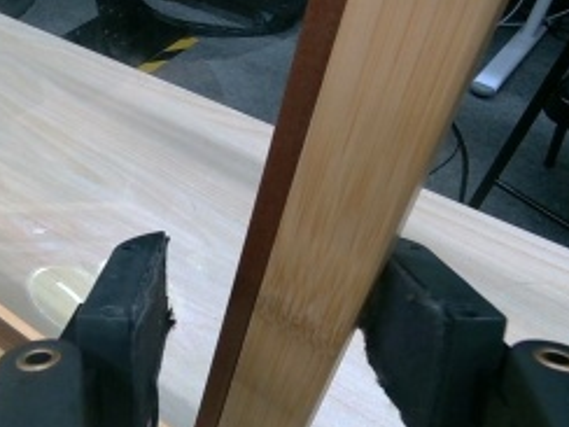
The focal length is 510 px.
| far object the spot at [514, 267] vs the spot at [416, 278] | The spot at [514, 267]. |
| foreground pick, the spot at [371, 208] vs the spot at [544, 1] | The spot at [371, 208]. |
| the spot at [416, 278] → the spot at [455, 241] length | 25.7 centimetres. |
